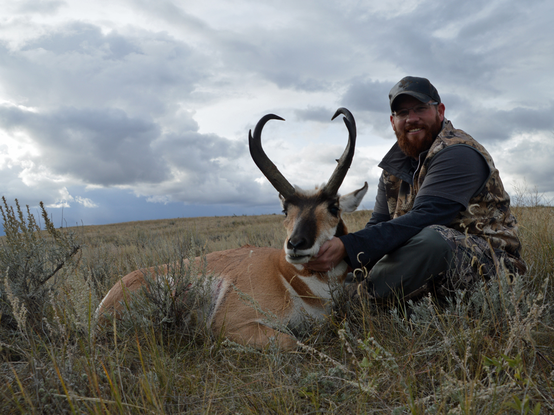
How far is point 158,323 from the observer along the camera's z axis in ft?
10.6

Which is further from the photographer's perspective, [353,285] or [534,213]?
[534,213]

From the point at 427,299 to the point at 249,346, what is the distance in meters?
1.61

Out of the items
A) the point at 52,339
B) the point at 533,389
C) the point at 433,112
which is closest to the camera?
the point at 533,389

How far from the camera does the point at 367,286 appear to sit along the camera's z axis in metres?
3.56

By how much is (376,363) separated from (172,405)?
1.41 meters

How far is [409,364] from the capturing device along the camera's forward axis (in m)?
2.39

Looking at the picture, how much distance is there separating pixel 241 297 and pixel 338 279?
122 cm

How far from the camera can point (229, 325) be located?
3.43 m

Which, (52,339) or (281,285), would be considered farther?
(281,285)

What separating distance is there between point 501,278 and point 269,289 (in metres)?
2.18

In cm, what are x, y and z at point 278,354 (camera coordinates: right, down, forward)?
(1, 120, 270)

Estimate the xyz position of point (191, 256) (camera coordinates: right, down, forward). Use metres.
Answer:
(-0.90, 0.52, 3.47)

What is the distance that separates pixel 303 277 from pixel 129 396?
2004mm

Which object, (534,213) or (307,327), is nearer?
(307,327)

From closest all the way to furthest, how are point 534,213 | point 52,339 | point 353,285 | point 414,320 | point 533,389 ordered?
point 533,389
point 52,339
point 414,320
point 353,285
point 534,213

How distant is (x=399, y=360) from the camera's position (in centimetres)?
244

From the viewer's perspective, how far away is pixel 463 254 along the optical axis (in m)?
3.28

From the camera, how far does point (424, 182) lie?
12.0 feet

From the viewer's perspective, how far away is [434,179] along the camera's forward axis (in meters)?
3.59

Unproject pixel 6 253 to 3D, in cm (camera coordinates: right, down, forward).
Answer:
(-306, 52, 375)

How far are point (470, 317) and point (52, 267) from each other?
4.37 metres

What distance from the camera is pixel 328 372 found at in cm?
226
